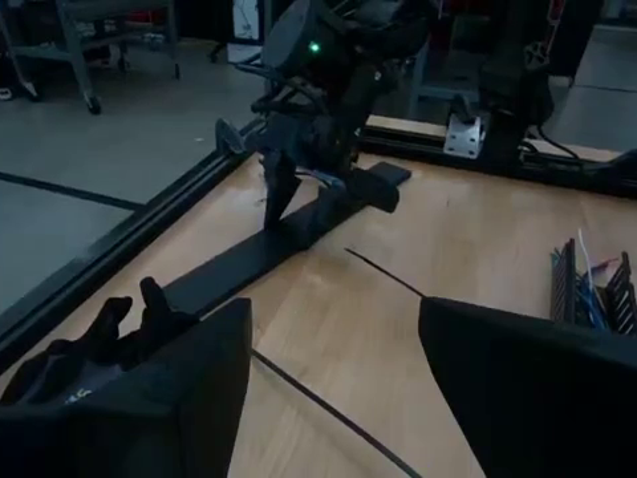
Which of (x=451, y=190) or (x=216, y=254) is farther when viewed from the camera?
(x=451, y=190)

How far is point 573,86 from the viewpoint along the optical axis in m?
3.782

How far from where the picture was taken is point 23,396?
0.907 feet

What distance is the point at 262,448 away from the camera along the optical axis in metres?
0.280

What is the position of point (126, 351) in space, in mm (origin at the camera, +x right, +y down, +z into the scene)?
(-132, 77, 290)

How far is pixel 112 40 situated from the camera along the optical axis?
3254mm

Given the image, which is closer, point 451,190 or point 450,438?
point 450,438

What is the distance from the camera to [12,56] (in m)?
3.023

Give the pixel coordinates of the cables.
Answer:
(588, 287)

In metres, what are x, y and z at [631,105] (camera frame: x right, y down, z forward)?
(2.438, -1.042, 3.421)

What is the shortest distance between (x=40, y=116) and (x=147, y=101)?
735 millimetres

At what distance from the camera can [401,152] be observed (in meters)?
0.668

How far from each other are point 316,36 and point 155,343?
298 mm

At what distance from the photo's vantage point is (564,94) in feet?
11.802

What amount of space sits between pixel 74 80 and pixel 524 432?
4321 millimetres

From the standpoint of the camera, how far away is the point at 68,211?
6.367 feet

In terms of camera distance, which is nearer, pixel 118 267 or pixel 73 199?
pixel 118 267

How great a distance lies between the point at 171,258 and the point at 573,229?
0.471m
